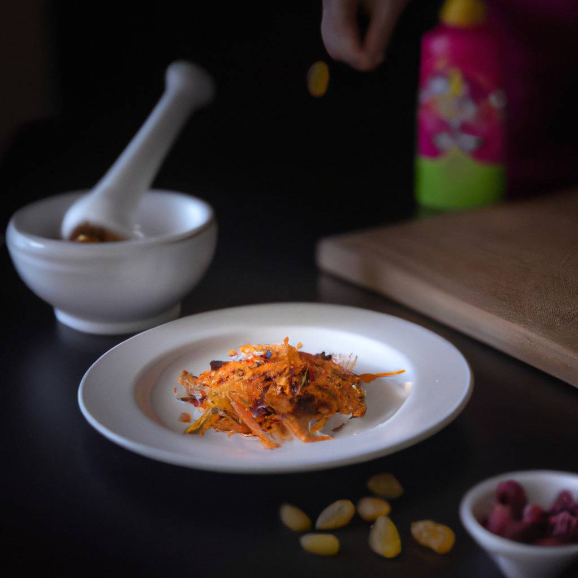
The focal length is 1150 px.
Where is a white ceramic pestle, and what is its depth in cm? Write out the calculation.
Location: (139, 160)
Edge pixels: (69, 239), (201, 69)
Size in the image = sqrt((201 - 69)^2 + (239 - 69)^2) = 215 px
Real size ≈ 14.4 cm
Distance from the camera = focal length * real size / size in the image = 1150 * 14.4 / 215 = 77.0 cm
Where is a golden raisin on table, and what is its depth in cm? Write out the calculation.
Location: (433, 535)
Edge pixels: (411, 525), (453, 544)
Size in the image = sqrt((453 - 411)^2 + (544 - 525)^2) = 46 px
Real size ≈ 2.1 cm
Distance from the camera = focal length * real size / size in the image = 1150 * 2.1 / 46 = 52.5 cm
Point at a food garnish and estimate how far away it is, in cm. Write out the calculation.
Location: (275, 393)
Edge pixels: (179, 398), (403, 370)
Size in the image = sqrt((403 - 179)^2 + (398 - 370)^2) = 226 px
Real size ≈ 11.8 cm
Distance from the camera = focal length * real size / size in the image = 1150 * 11.8 / 226 = 60.0 cm
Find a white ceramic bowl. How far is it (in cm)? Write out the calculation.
Location: (115, 266)
Edge pixels: (17, 270), (213, 256)
Size in the image = sqrt((213 - 17)^2 + (270 - 256)^2) = 196 px
Real size ≈ 11.9 cm
Distance from the camera = focal length * real size / size in the image = 1150 * 11.9 / 196 = 69.8 cm
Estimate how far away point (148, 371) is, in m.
0.643
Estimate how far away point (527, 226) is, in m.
0.845
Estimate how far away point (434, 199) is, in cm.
95.9
